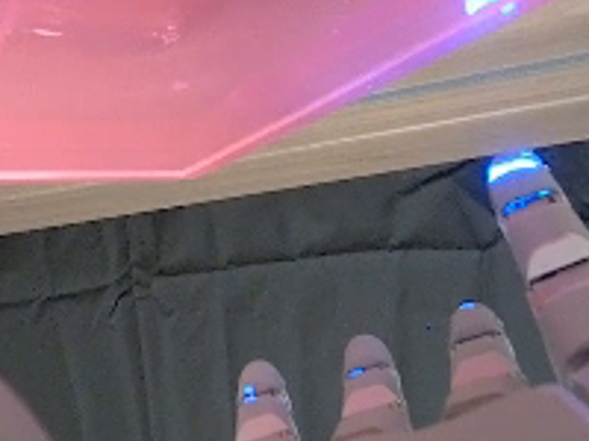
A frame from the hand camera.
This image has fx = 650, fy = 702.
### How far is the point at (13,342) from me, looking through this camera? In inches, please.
It's roughly 30.4 in from the lens.

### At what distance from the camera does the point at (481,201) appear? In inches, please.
29.5 in.

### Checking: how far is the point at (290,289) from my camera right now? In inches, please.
Estimated at 30.0 in.

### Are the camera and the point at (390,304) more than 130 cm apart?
no

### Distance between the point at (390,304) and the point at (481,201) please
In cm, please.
~14.0 cm

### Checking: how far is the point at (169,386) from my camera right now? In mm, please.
The depth is 769 mm.

